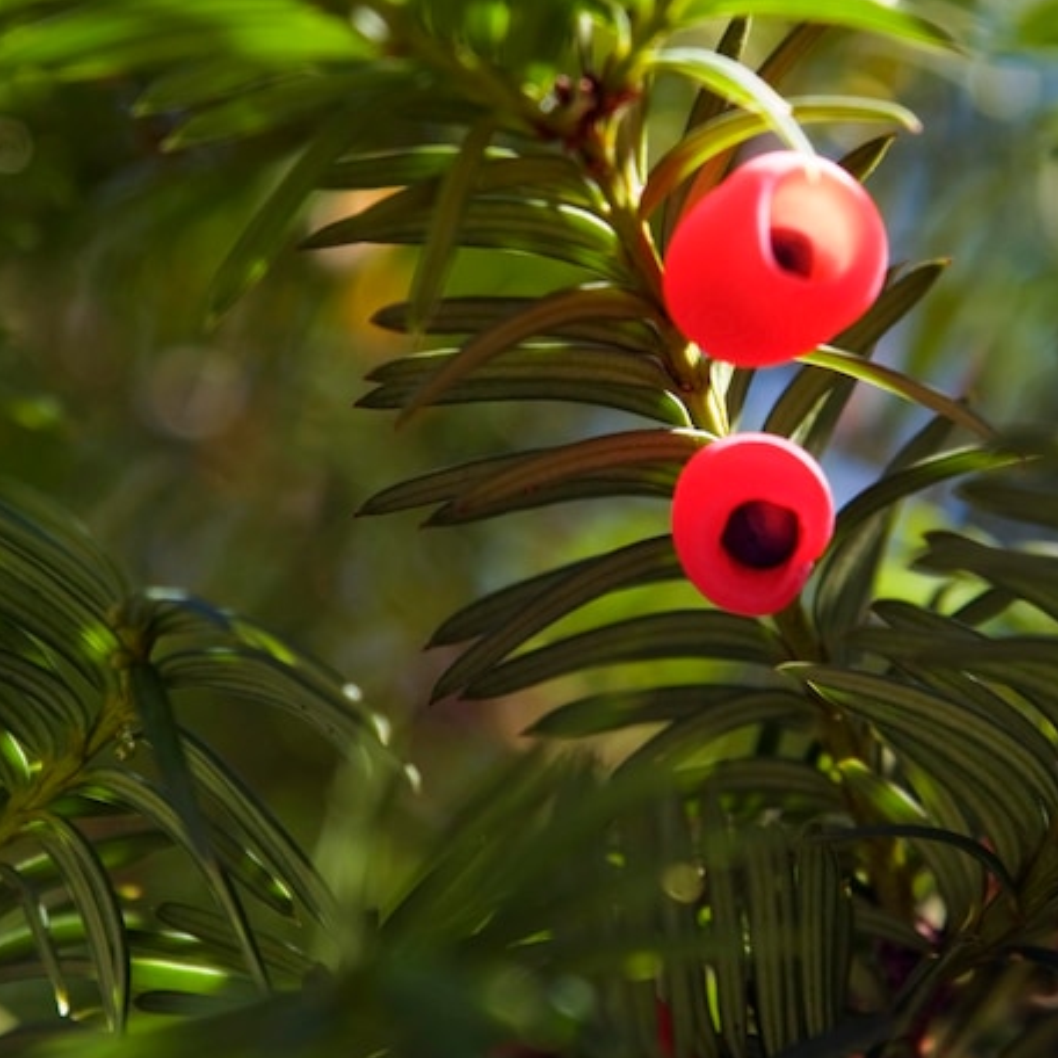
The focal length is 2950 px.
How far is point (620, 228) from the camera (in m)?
0.158
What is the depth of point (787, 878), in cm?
15.3
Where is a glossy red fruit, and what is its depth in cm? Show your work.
Pixel: (776, 261)
Edge pixels: (678, 328), (868, 196)
Size in the image = sqrt((868 - 678)^2 + (328 - 196)^2) = 231 px
Real size: about 1.1 cm
Distance from the camera = focal length * real size / size in the image = 2950 * 1.1 / 231 = 14.0 cm
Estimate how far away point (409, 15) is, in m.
0.156
